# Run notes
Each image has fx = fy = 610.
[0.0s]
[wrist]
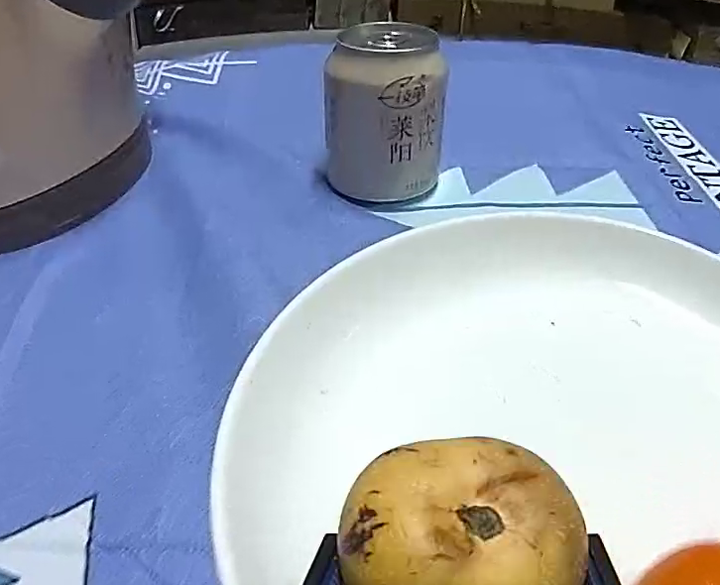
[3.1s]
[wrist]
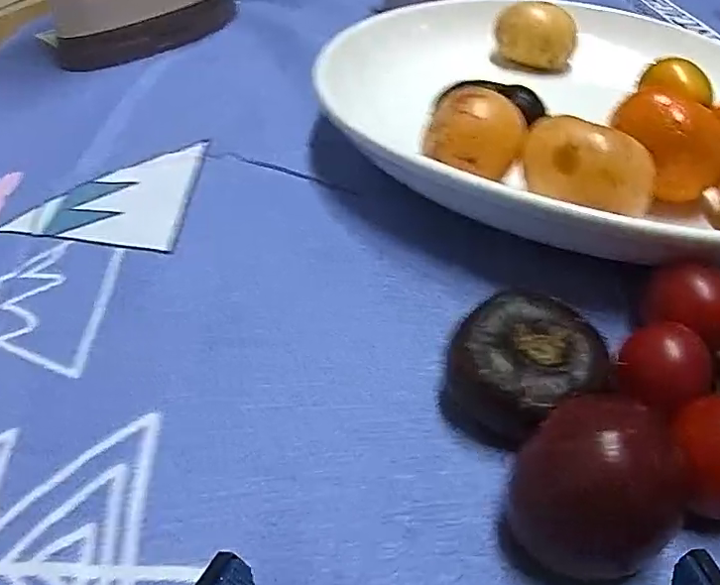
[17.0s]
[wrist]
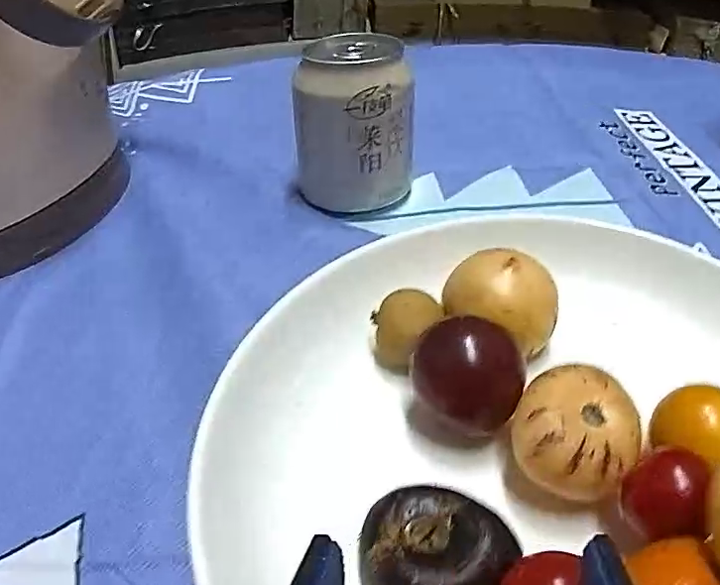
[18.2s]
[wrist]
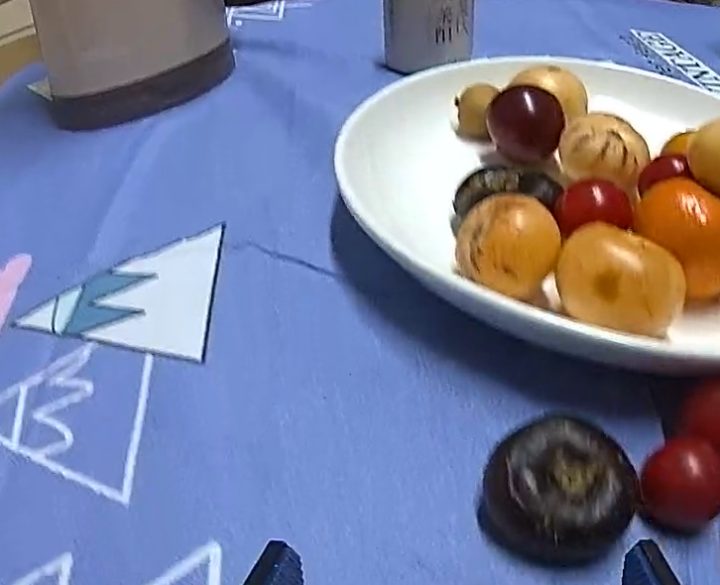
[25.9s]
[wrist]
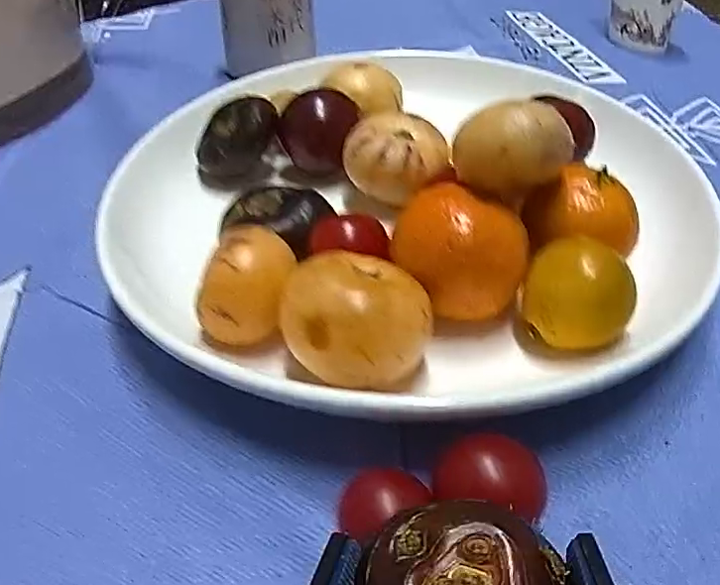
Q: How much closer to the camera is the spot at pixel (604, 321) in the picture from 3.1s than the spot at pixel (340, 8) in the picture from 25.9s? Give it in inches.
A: 13.9
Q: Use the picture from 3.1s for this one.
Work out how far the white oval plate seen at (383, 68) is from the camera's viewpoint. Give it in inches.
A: 11.6
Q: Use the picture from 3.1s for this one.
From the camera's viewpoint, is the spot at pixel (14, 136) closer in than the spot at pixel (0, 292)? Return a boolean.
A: false
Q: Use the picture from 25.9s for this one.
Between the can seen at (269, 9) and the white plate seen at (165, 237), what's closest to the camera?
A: white plate
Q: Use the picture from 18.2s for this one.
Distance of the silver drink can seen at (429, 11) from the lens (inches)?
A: 15.4
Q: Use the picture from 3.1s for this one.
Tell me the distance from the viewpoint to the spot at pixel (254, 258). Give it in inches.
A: 8.5
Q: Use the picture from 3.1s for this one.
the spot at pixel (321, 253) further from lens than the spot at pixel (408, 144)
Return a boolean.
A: false
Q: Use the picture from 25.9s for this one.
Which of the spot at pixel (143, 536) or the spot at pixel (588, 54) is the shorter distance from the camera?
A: spot at pixel (143, 536)
